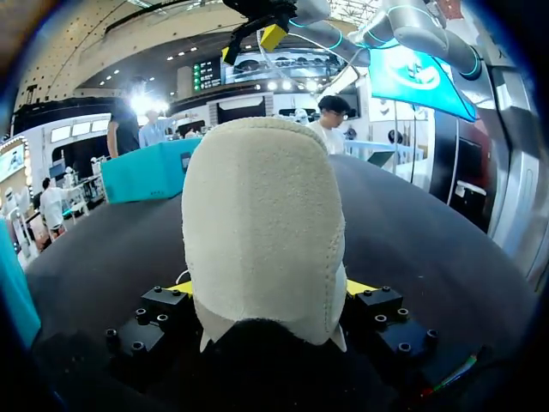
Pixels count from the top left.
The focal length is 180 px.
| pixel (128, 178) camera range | 0.379 meters |
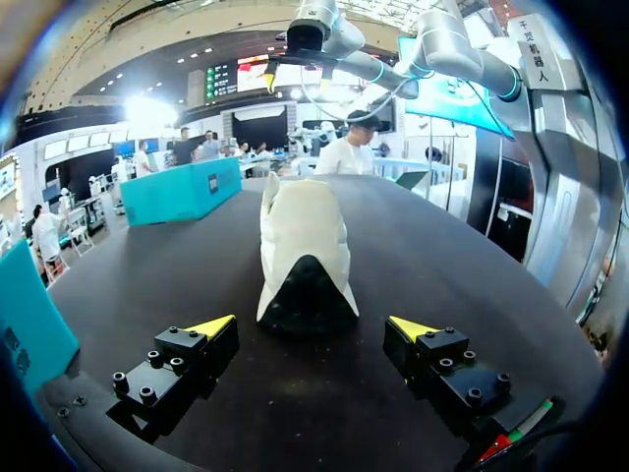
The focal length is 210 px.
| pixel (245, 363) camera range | 0.138 meters |
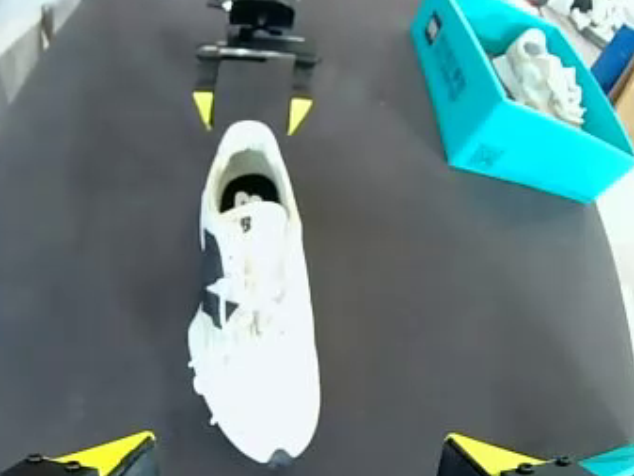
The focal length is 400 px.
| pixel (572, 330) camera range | 0.455 meters |
